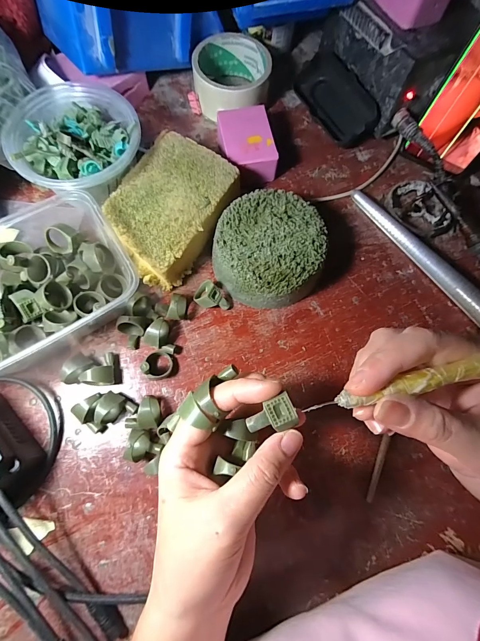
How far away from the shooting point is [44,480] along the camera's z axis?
252 mm

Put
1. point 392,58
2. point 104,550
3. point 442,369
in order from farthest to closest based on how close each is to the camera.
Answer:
point 392,58 → point 104,550 → point 442,369

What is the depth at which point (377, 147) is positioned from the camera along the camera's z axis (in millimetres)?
358

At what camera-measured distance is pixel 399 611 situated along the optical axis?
0.576 feet

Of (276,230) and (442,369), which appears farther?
(276,230)

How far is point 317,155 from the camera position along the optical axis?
13.91 inches

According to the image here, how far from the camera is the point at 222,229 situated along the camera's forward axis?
0.908 ft

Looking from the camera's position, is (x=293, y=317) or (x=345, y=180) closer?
(x=293, y=317)

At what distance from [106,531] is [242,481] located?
0.159 m

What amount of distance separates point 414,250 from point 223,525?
0.972 ft

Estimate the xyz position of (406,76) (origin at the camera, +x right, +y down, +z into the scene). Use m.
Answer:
(0.156, -0.229, 0.286)

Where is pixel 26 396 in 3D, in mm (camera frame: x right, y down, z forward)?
(-190, 67, 270)

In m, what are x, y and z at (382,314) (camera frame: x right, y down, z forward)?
(0.142, -0.006, 0.302)

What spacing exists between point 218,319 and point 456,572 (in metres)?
0.246

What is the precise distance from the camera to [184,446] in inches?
7.04

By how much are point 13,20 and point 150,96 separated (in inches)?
5.38

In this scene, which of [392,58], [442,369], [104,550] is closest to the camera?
[442,369]

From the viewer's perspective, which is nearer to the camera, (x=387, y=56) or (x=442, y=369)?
(x=442, y=369)

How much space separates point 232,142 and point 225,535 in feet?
1.089

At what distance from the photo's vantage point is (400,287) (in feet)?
1.019

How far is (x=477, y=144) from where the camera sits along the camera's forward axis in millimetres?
312

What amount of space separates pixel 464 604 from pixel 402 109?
1.355ft

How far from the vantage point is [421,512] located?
25.7cm
